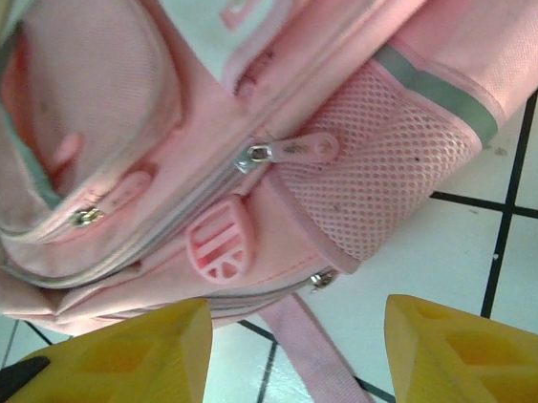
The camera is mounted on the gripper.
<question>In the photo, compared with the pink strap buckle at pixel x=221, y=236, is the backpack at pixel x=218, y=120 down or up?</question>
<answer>up</answer>
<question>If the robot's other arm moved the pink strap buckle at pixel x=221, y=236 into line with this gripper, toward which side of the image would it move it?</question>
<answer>right</answer>
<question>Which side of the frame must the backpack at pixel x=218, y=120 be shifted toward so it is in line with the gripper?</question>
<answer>right</answer>
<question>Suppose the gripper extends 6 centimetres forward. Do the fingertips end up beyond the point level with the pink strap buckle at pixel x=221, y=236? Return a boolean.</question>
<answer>false</answer>
